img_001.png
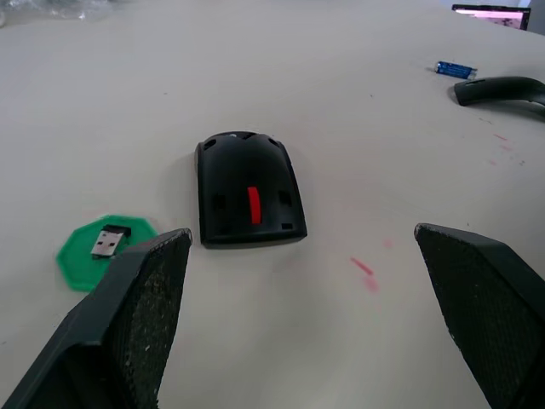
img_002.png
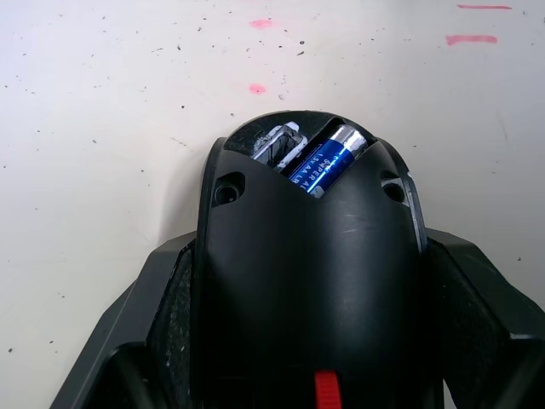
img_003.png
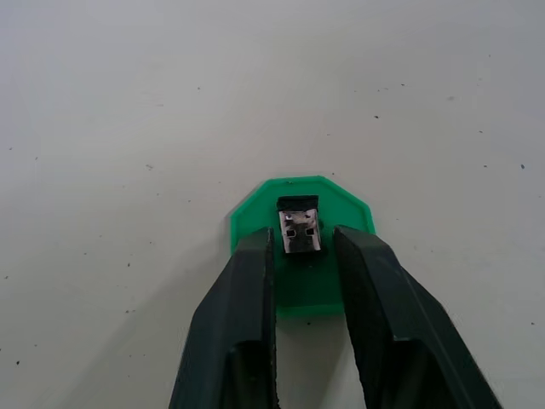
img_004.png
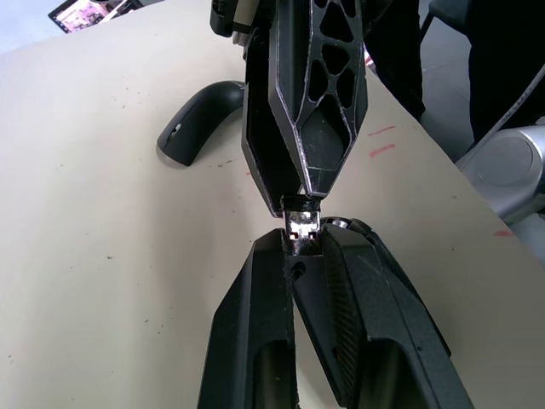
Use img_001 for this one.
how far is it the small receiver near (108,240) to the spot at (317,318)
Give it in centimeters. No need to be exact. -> About 11cm.
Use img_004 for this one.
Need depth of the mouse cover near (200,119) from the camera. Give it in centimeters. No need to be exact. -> About 29cm.
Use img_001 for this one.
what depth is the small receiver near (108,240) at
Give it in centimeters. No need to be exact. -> About 17cm.
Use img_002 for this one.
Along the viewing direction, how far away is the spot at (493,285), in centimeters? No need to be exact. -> About 6cm.
